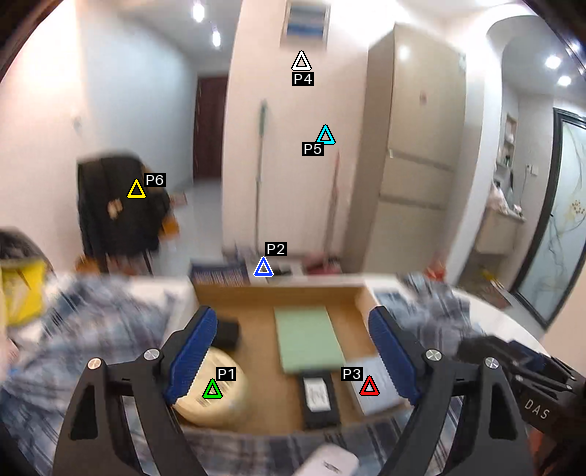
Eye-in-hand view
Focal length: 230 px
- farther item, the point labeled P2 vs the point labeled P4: the point labeled P2
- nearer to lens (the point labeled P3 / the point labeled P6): the point labeled P3
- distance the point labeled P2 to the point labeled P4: 1528 mm
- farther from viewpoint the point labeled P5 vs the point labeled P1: the point labeled P5
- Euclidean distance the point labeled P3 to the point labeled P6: 1360 mm
